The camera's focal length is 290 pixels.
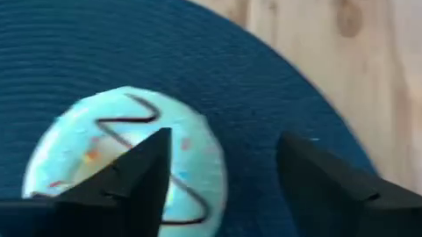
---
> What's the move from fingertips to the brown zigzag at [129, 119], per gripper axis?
4.1 cm left, 0.5 cm up, 1.1 cm forward
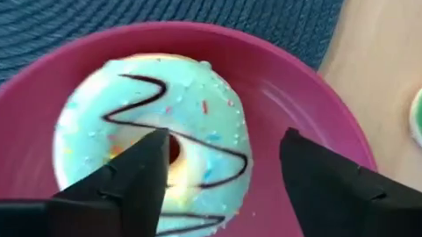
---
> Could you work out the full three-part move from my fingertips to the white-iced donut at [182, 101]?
1.8 cm left, 1.6 cm up, 0.4 cm forward
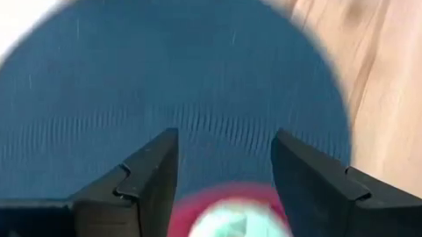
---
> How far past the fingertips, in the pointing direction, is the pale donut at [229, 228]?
7.5 cm
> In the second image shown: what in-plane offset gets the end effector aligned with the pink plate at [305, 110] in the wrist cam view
3.9 cm right, 0.2 cm up
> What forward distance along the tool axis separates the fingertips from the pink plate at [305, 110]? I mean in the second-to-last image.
3.0 cm
